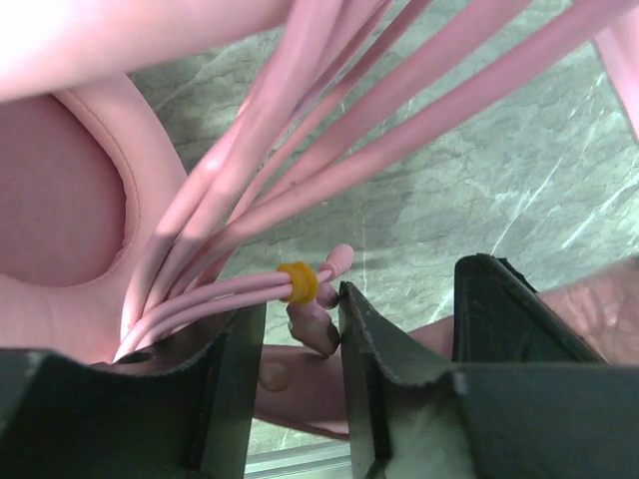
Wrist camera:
Is the spot at pixel (577,319) nearer the camera than the spot at pixel (216,337) is?
Answer:
no
Could you estimate how far the spot at pixel (252,388) is from the camera? [centimeters] Roughly is fine. Number only.
Answer:
13
How big is the depth gap between the spot at pixel (164,89) and the spot at pixel (412,354)? [centimeters] Roughly is fine. Number only.
Answer:
7
i need the depth for the spot at pixel (539,241)
[centimeters] Roughly is fine. Number only.
Answer:
22
Estimate the true distance between the spot at pixel (216,337) and the spot at pixel (164,89). [centimeters] Roughly is fine. Number only.
Answer:
11
